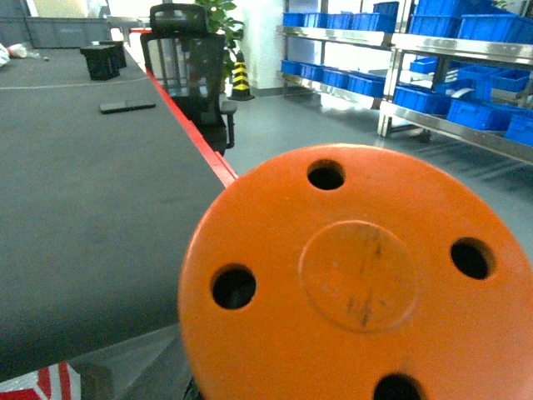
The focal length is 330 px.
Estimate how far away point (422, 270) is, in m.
0.071
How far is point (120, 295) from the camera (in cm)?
40.4
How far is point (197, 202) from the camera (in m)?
0.579
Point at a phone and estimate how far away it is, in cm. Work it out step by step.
Location: (134, 104)
Endpoints: (100, 109), (152, 102)
Size in pixels = √((152 − 100)² + (109 − 102)²) = 52 px
Actual size ≈ 16.6 cm
Depth = focal length × actual size ÷ size in pixels = 330 × 16.6 ÷ 52 = 105.3 cm
